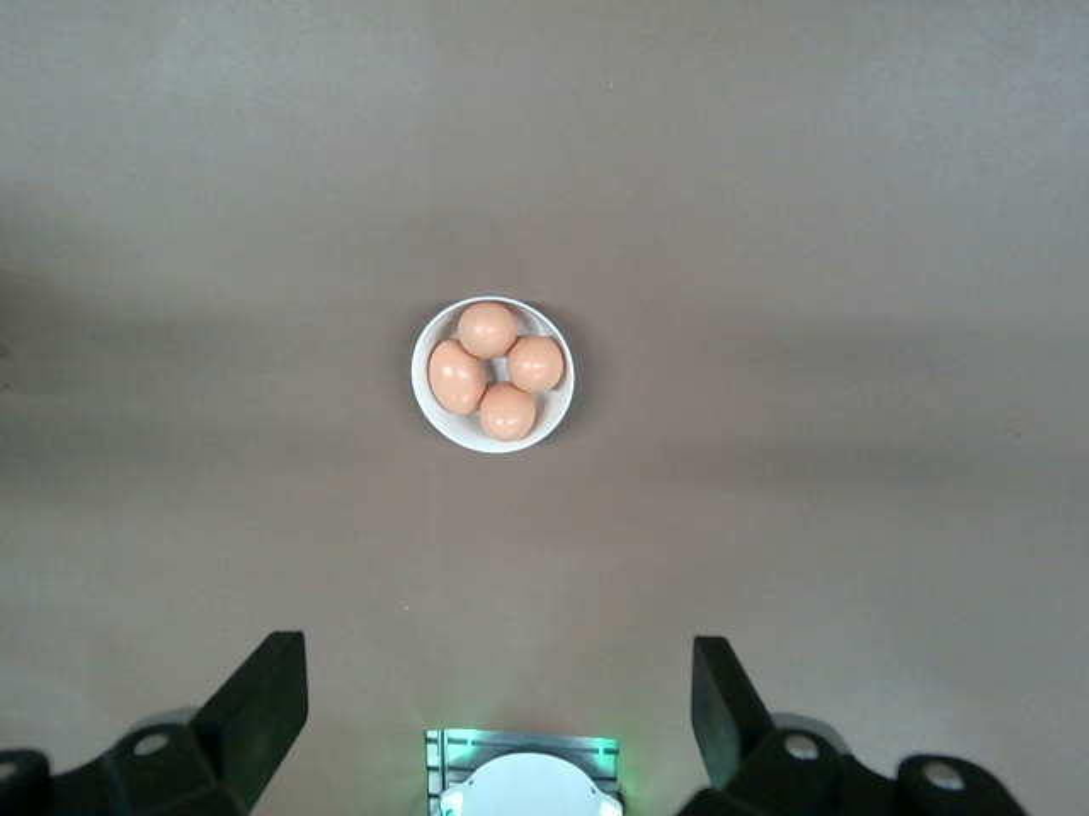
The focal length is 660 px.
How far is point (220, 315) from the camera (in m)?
0.520
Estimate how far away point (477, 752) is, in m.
0.677
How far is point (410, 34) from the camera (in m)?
0.446
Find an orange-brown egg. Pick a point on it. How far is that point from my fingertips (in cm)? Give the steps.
Where the fingertips would meet: pixel (505, 650), depth ≈ 16.4 cm
Orange-brown egg: pixel (507, 408), depth ≈ 48.3 cm
Ahead = object depth - fingertip depth = 48.3 - 16.4 = 31.9 cm
Right of the fingertips ≈ -1.9 cm
Down from the fingertips ≈ -6.1 cm
Straight-line distance = sqrt(ahead^2 + right^2 + down^2) = sqrt(31.9^2 + (-1.9)^2 + (-6.1)^2) = 32.5 cm
